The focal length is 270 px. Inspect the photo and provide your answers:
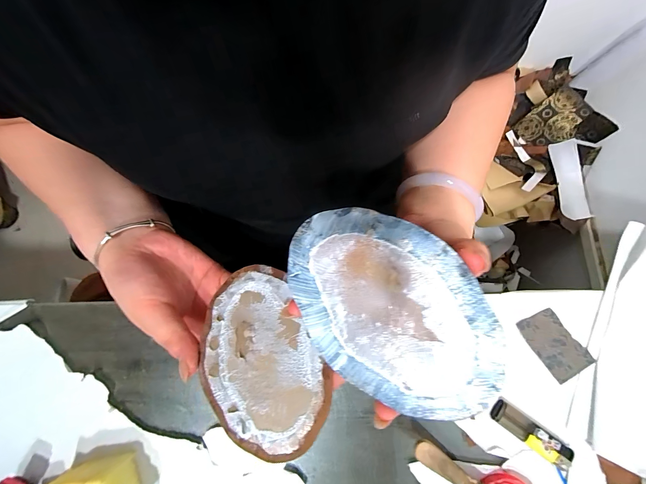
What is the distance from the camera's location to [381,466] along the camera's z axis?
281 millimetres

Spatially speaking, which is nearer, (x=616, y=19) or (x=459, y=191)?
(x=459, y=191)

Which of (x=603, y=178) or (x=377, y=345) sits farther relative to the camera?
(x=603, y=178)

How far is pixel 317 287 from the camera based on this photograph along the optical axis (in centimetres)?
16.2

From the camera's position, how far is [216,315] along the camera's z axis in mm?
204

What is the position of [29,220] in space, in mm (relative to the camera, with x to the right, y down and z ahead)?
(-1172, -84, 1085)

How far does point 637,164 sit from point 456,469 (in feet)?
2.342

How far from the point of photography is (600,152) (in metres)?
0.638

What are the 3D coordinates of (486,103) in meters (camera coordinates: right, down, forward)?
(0.172, -0.146, 0.286)

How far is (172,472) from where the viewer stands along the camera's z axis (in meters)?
0.273

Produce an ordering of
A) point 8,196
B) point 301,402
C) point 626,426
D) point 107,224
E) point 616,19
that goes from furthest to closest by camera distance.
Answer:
point 8,196 > point 616,19 > point 626,426 > point 107,224 > point 301,402

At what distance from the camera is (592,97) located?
0.640 metres

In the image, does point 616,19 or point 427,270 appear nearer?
point 427,270

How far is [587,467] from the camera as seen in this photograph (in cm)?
27.5

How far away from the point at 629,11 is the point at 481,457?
86.4 cm

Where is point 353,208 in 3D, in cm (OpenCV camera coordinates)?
(1.7, -1.9, 15.6)

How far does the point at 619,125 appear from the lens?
0.595 meters

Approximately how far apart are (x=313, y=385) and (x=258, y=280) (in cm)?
8.6

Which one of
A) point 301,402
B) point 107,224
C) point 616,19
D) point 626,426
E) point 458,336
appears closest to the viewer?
point 458,336

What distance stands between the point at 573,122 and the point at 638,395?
59.1cm

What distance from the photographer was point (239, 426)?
0.574 feet

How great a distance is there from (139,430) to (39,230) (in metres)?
1.276

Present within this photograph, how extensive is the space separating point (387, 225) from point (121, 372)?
0.332 m
